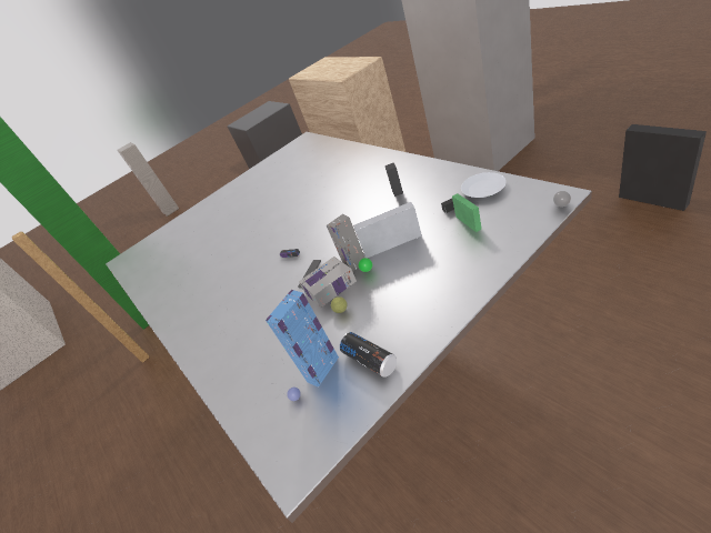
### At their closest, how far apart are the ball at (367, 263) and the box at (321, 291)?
2.8 cm

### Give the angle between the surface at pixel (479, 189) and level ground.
0 degrees

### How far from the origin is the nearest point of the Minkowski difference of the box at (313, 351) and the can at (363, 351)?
1.2 cm

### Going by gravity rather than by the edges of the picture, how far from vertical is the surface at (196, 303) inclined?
90 degrees

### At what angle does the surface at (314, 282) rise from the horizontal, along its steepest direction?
0 degrees

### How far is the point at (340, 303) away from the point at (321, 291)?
7.2 cm

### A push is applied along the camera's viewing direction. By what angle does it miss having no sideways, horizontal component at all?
51 degrees

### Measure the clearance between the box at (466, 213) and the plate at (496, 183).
6.7 cm

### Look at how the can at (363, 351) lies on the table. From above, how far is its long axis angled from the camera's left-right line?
42 degrees

